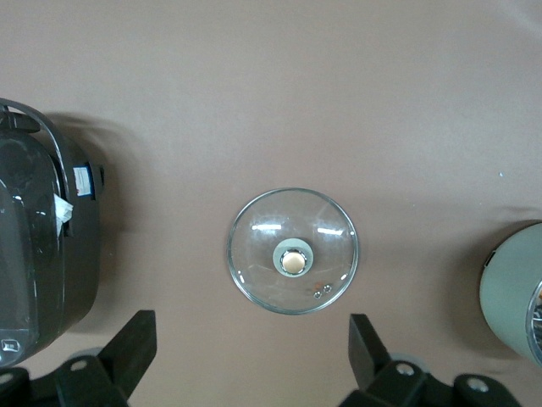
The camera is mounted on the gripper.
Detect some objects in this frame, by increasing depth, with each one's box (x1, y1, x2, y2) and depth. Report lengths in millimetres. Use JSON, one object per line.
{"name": "black plastic appliance", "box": [0, 98, 103, 367], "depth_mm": 458}
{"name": "clear glass lid", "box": [227, 188, 359, 315], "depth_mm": 565}

